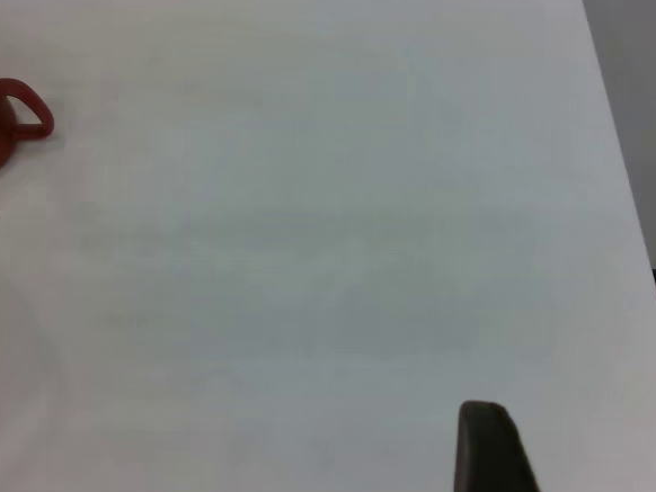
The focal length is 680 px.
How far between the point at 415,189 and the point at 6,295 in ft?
1.11

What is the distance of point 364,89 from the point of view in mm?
650

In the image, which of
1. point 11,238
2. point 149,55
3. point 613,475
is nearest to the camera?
point 613,475

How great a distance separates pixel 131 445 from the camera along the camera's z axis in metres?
0.47

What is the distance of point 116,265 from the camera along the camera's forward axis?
544 millimetres

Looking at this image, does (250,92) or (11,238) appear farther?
(250,92)

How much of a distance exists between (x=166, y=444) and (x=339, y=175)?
26.5 cm

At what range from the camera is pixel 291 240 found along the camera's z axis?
563 mm

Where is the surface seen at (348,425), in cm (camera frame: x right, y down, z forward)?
(1.5, 12.8, 48.7)

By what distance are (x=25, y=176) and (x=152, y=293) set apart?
160 millimetres

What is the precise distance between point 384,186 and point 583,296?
0.18 meters

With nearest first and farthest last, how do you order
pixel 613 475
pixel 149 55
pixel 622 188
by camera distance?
1. pixel 613 475
2. pixel 622 188
3. pixel 149 55

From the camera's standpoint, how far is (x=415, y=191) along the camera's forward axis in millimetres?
593

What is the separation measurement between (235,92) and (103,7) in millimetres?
172

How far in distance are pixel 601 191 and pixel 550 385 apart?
0.629 ft

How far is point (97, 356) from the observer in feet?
1.66

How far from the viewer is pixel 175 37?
0.67 m

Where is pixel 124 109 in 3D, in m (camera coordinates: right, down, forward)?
(-0.183, -0.123, 0.624)

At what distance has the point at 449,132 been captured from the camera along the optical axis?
62.8cm

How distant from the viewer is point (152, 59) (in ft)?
2.16

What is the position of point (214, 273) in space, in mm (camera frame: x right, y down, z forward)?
(-90, 22, 544)

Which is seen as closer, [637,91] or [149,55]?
[149,55]

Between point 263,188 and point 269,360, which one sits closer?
point 269,360
